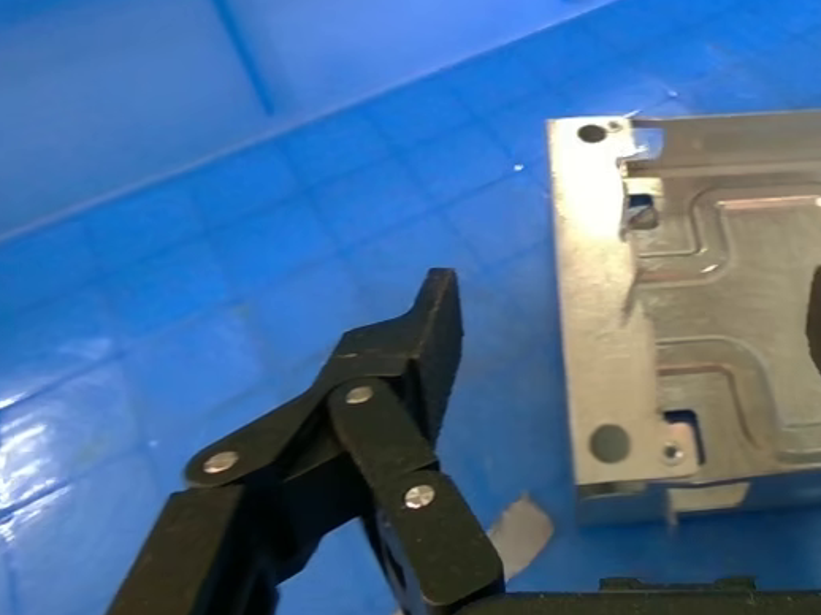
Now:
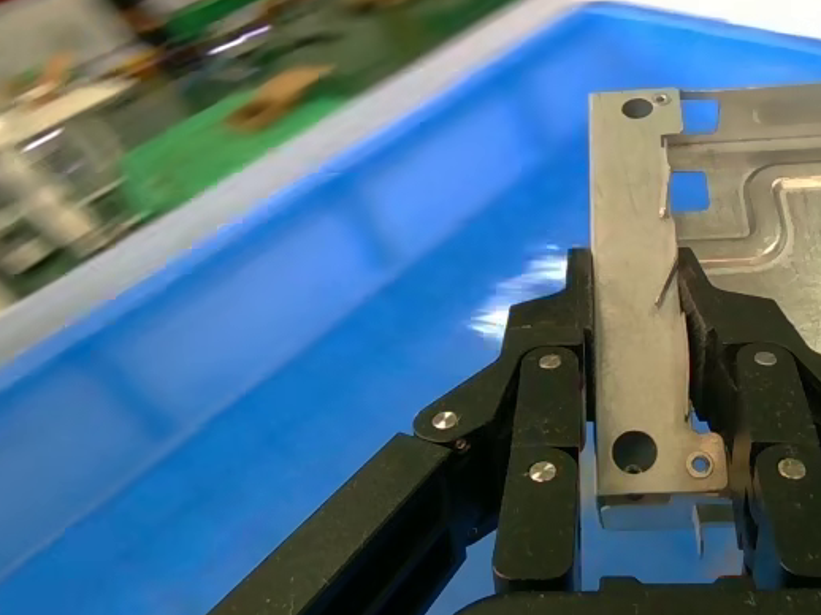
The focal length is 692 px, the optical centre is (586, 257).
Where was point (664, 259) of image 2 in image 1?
moved
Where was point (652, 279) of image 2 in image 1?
moved
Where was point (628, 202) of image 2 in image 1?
moved
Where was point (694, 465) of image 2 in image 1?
moved
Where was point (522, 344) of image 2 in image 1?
on the gripper
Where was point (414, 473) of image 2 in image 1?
on the gripper
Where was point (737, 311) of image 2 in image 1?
on the gripper
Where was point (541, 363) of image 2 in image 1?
on the gripper
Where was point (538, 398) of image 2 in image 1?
on the gripper
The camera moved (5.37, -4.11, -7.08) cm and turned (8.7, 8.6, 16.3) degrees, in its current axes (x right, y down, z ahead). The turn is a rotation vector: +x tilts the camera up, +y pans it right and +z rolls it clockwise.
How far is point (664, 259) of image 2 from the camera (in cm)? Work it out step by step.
Match in image 1: it moved, so can't triangulate
Depth ≈ 16.6 cm
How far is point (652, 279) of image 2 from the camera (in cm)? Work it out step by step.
Match in image 1: it moved, so can't triangulate
Depth ≈ 16.3 cm
